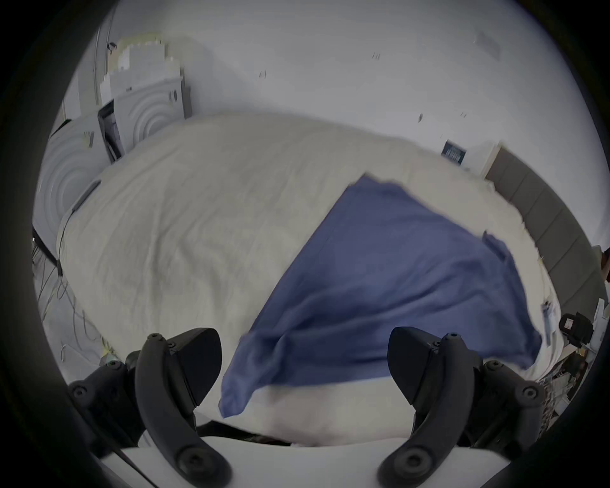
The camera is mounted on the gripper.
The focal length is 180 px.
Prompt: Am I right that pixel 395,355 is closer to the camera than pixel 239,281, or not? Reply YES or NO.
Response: YES

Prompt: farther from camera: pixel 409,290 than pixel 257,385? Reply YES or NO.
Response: YES

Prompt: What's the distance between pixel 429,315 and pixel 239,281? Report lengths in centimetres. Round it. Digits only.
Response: 26

